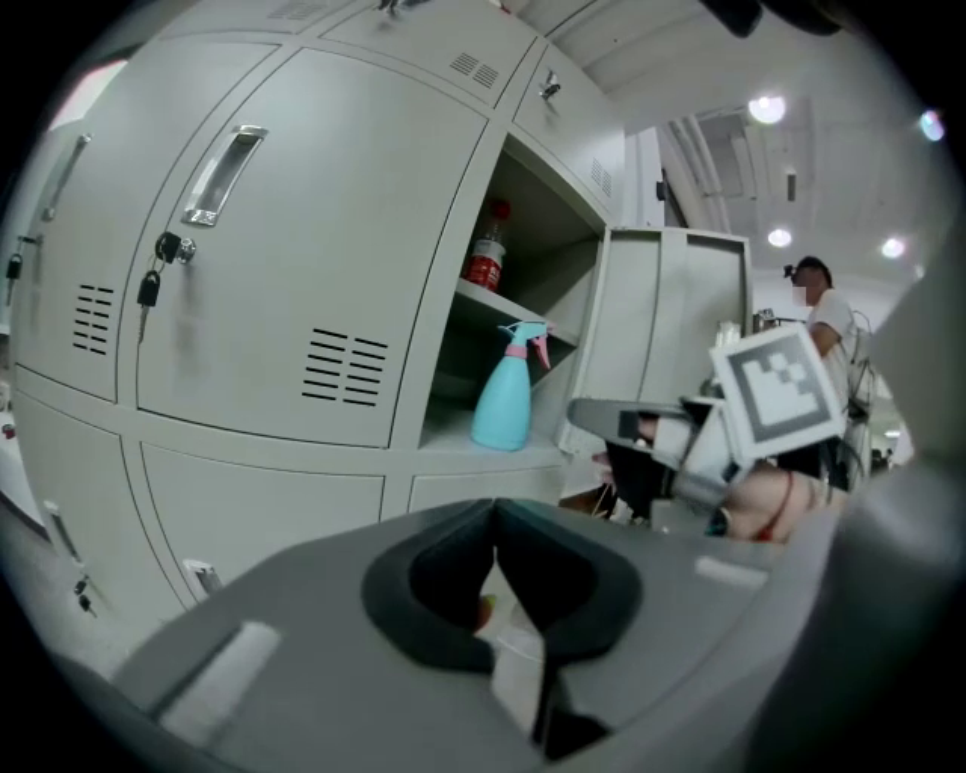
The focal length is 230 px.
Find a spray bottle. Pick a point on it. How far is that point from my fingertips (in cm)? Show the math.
Where the fingertips would meet: at (502, 491), depth ≈ 11.0 cm
Spray bottle: at (504, 405), depth ≈ 29.7 cm
Ahead = object depth − fingertip depth = 29.7 − 11.0 = 18.7 cm
Right of the fingertips ≈ 1.5 cm
Down from the fingertips ≈ -2.9 cm
Straight-line distance = √(ahead² + right² + down²) = √(18.7² + 1.5² + (-2.9)²) = 19.0 cm
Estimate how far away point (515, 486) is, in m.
0.314
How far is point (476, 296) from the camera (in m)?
0.281
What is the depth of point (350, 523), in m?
0.197
